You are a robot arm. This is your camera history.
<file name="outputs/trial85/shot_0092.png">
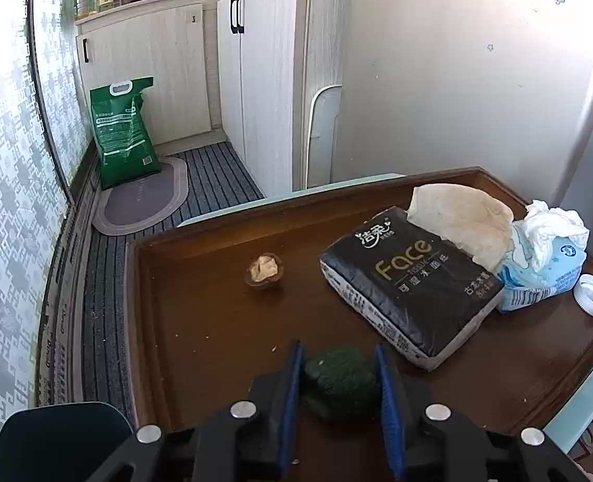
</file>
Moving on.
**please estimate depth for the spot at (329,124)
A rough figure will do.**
23 inches

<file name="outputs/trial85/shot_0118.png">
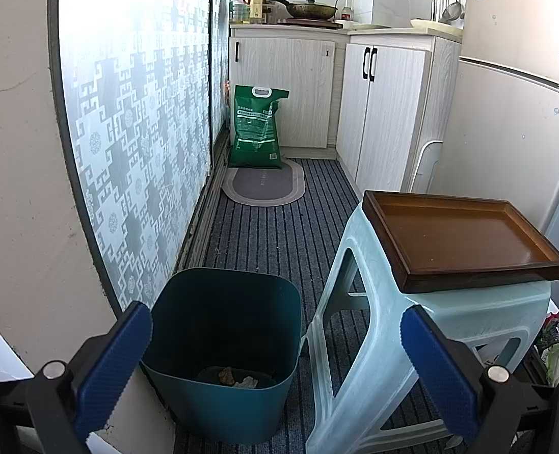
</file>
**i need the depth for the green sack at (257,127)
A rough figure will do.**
59 inches

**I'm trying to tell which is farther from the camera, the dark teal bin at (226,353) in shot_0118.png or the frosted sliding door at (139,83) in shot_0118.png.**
the dark teal bin

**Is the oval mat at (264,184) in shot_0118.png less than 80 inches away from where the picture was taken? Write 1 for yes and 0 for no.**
1

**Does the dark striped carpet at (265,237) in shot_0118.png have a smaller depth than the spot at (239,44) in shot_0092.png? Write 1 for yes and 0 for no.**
0

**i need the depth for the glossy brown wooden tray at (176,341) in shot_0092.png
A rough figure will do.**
5 inches

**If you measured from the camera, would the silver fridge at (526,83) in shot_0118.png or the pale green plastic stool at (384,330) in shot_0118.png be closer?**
the pale green plastic stool

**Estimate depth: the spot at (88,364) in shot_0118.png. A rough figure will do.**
3 inches

